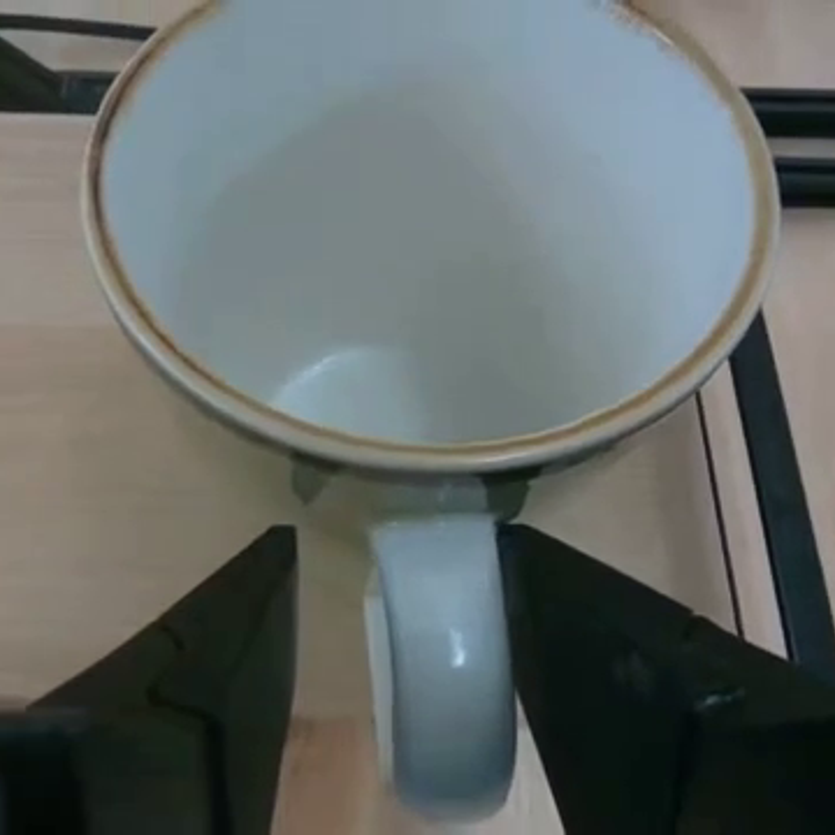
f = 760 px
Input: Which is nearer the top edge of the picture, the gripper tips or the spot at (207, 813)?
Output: The gripper tips.
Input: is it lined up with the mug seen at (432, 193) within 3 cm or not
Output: No.
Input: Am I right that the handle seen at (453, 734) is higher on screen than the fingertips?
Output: No.
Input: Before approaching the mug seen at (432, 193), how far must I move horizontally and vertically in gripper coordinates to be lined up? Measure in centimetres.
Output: Right 1.2 cm, up 4.4 cm.
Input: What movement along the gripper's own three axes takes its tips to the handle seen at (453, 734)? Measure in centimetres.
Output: Right 0.5 cm, down 1.2 cm, back 2.3 cm.
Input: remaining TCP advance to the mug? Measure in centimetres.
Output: 7.3 cm.
